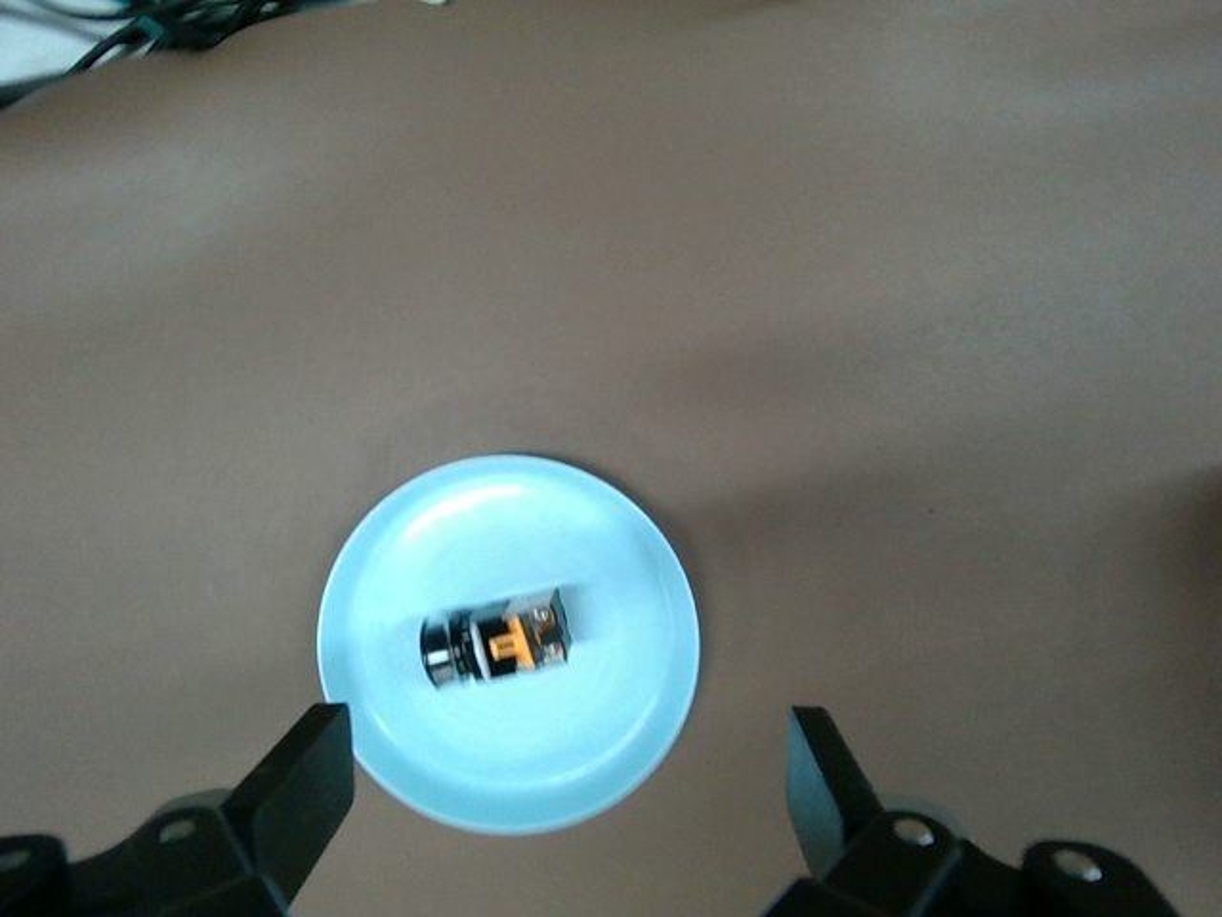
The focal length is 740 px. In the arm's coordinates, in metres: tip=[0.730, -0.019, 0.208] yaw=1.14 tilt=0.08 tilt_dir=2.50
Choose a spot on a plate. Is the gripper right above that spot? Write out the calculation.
Plate: pixel (382, 746)
Where the gripper would land: (591, 586)
Offset right in the picture ≈ -0.106 m
Offset up in the picture ≈ -0.076 m
Picture right, in the arm's axes = (cos(yaw), sin(yaw)) = (cos(1.14), sin(1.14)) = (0.418, 0.909)
Picture up, in the arm's axes = (-sin(yaw), cos(yaw)) = (-0.909, 0.418)
Move = offset right × picture right + offset up × picture up = -0.106 × (0.418, 0.909) + (-0.076) × (-0.909, 0.418) = (0.025, -0.128) m
Goal = tip + move = (0.730, -0.019) + (0.025, -0.128) = (0.755, -0.147) m
Distance to move = √(0.025² + (-0.128)²) = 0.130 m
Lined up (within 0.02 m)? 0.130 ≥ 0.02, so no
